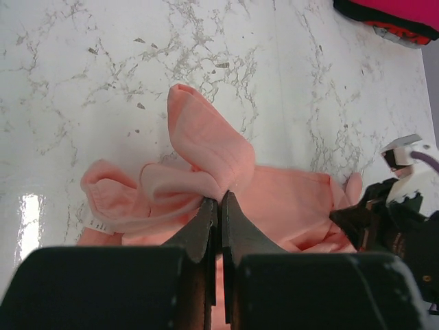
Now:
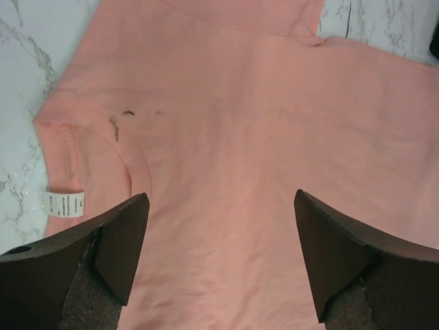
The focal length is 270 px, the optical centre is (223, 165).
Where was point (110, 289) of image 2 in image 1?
on the gripper
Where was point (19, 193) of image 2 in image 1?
[34, 48]
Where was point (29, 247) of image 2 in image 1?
on the gripper
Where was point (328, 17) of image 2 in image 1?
out of view
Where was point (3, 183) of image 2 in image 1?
[22, 37]
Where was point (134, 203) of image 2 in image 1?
on the gripper
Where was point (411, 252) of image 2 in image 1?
on the gripper
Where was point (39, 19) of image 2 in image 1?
out of view
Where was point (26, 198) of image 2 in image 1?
[40, 53]
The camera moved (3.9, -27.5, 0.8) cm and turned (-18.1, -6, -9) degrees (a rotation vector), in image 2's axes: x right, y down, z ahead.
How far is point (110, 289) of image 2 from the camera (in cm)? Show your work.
Match in image 1: it moves with the camera, so can't triangulate
Estimated depth ≈ 9.8 cm
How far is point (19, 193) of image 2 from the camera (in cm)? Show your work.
Match in image 1: (34, 48)
Lens distortion: small
Without the rotation = (34, 48) rotated by (18.1, 6, 9) degrees = (66, -94)
Parallax in y = -94 - 193 = -287 px
Pixels from centre = -94 - 165 = -259 px
Depth = (focal length · move down - pixels from centre · move ahead) / parallax = (270 · (-27.5) - (-259) · 0.8) / (-287) = (-7425 - (-207.2)) / (-287) = -7217.8 / (-287) = 25.1 cm
